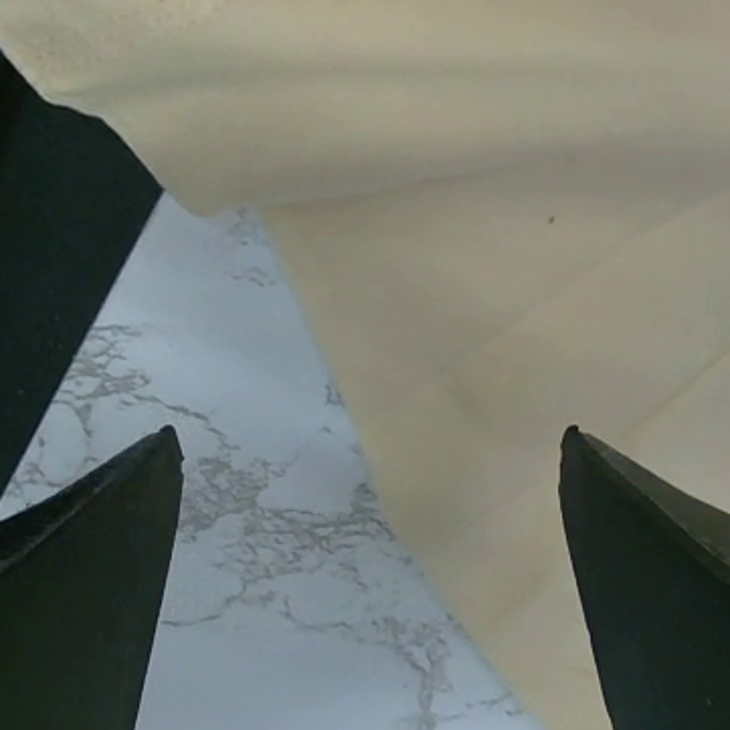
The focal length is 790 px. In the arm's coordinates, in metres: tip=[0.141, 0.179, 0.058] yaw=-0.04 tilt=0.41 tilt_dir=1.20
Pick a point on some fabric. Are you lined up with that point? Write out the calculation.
Fabric: pixel (640, 156)
Spot straight below the gripper: (339, 341)
Gap right in the picture ~ 0.070 m
Gap up in the picture ~ 0.043 m
Picture right, in the arm's axes = (cos(yaw), sin(yaw)) = (cos(-0.04), sin(-0.04)) = (0.999, -0.040)
Picture up, in the arm's axes = (-sin(yaw), cos(yaw)) = (0.040, 0.999)
Move = gap right * picture right + gap up * picture up = 0.070 * (0.999, -0.040) + 0.043 * (0.040, 0.999) = (0.072, 0.040) m
Goal = tip + move = (0.141, 0.179) + (0.072, 0.040) = (0.213, 0.219) m
Length of the move = sqrt(0.072**2 + 0.040**2) = 0.082 m
Lined up (within 0.02 m)? 0.082 >= 0.02, so no
